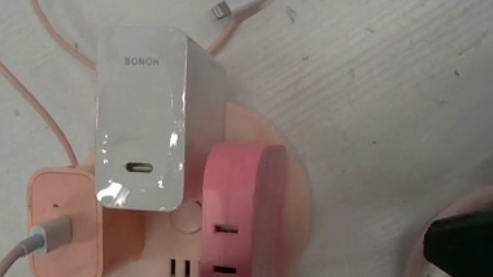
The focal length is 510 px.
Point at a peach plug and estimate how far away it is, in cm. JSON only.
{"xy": [74, 225], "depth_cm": 17.2}
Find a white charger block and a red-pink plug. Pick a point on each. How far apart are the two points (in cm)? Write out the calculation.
White charger block: pixel (148, 115), depth ~ 15.1 cm
Red-pink plug: pixel (243, 237), depth ~ 15.1 cm
Offset across the image ~ 4.6 cm
Depth offset = 15.1 - 15.1 = 0.0 cm
Straight-line distance = sqrt(offset across the image**2 + depth offset**2) = sqrt(4.6**2 + 0.0**2) = 4.6 cm
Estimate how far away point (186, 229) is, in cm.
21.0
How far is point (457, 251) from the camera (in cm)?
15.1
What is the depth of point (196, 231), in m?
0.210
